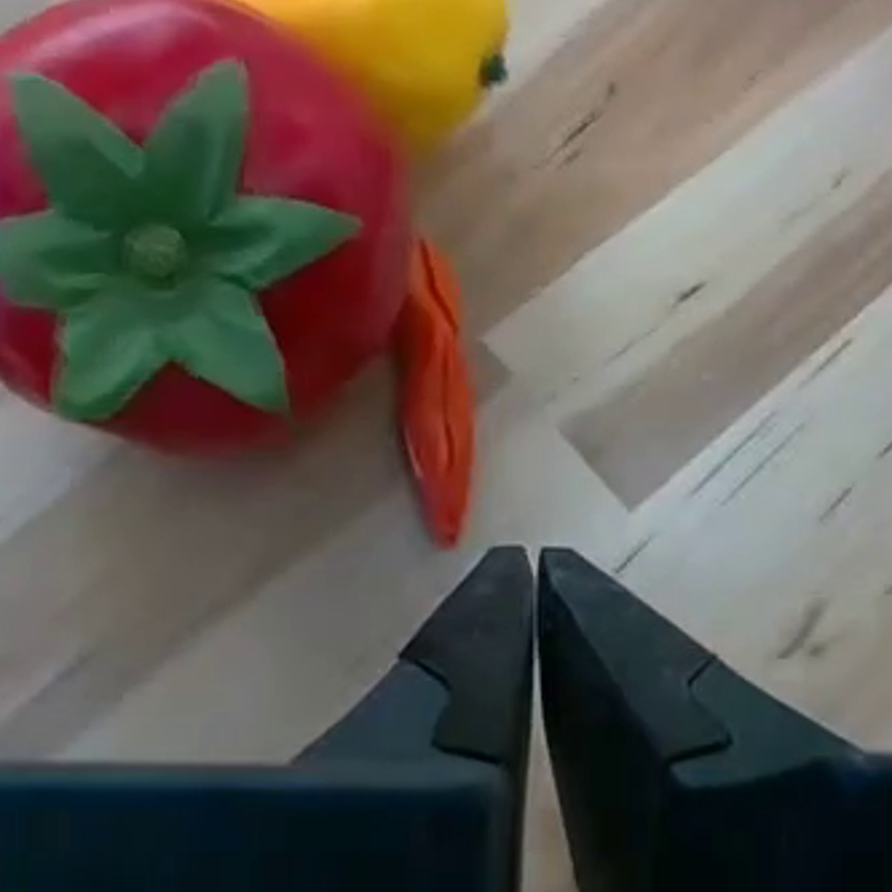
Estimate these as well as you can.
How far left or right, up or down, and forward or back must the fingertips move to reach the red fruit at pixel (108, 295)? Measure in meters. Just the number. Use signs: + is right and down and forward.
(-0.052, -0.036, 0.006)
Side of the thin orange-red pepper with respect to the end effector: left or right?
left
How far to go forward till I'm level with the yellow fruit at pixel (397, 14)? Measure in meters. Just the number.
0.054
